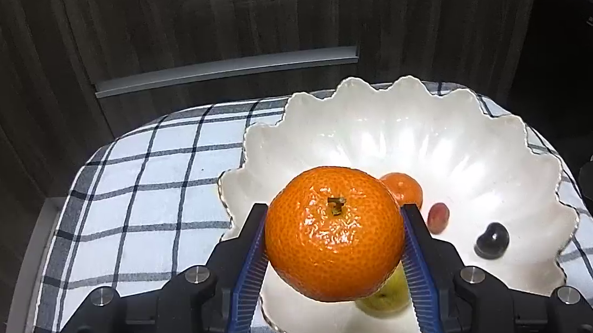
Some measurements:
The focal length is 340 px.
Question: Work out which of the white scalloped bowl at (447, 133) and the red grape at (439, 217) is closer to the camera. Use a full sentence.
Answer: Looking at the white scalloped bowl at (447, 133) and the red grape at (439, 217), what sits nearer the lens is the red grape.

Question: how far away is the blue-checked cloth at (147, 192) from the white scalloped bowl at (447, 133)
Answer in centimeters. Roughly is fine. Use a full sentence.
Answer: The distance of the white scalloped bowl at (447, 133) from the blue-checked cloth at (147, 192) is about 32 centimeters.

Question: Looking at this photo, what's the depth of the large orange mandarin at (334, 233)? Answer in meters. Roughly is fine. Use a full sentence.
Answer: The large orange mandarin at (334, 233) sits 0.09 meters from the camera.

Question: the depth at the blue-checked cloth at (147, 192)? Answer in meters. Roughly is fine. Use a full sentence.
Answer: From the viewpoint of this photo, the blue-checked cloth at (147, 192) is 0.31 meters away.

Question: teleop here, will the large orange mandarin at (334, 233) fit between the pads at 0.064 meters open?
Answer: yes

